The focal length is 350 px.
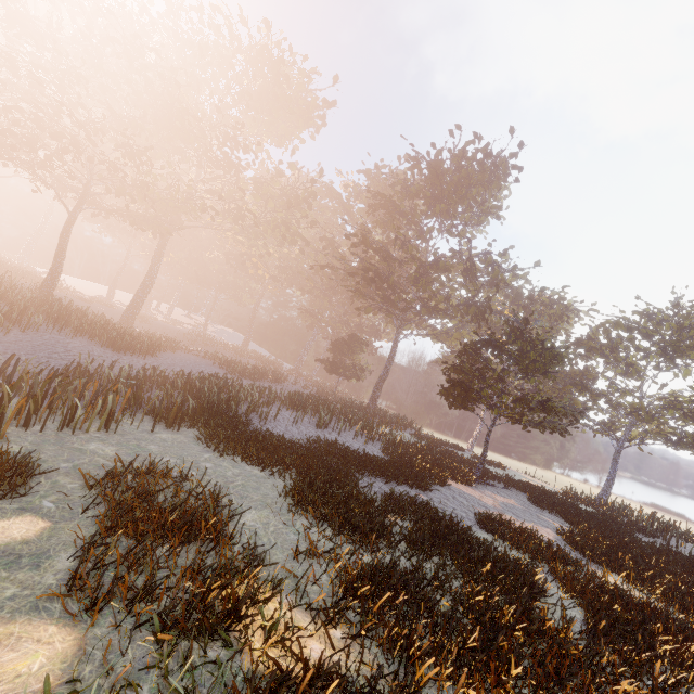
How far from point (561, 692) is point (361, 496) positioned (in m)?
5.38

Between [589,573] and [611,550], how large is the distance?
551cm

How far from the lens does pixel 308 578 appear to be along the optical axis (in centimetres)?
498

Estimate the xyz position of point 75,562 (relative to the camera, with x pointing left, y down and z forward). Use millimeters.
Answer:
(3416, 2707, 4363)

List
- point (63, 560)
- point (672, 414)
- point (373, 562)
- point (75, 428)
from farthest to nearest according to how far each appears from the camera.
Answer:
point (672, 414), point (75, 428), point (373, 562), point (63, 560)

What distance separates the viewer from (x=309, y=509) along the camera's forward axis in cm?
748

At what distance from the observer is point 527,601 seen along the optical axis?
260 inches

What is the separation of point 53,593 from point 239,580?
6.76 ft

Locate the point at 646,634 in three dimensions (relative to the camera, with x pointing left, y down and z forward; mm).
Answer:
(-5525, 5305, 6395)

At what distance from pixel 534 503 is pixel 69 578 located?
59.1 ft

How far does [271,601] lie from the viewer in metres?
4.79

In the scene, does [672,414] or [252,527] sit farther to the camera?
[672,414]

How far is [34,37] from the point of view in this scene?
2319 cm

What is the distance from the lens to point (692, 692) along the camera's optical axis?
230 inches

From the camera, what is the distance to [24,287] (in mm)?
29109

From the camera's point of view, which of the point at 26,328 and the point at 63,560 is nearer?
the point at 63,560

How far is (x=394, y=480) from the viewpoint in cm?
1309

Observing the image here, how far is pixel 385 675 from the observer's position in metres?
4.02

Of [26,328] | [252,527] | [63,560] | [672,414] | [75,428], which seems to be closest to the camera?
[63,560]

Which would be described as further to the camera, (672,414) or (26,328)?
(672,414)

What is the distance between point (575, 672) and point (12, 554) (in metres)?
7.78

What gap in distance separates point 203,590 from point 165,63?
1647 inches

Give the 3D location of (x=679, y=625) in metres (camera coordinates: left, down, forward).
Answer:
(-7.74, 6.48, 8.09)
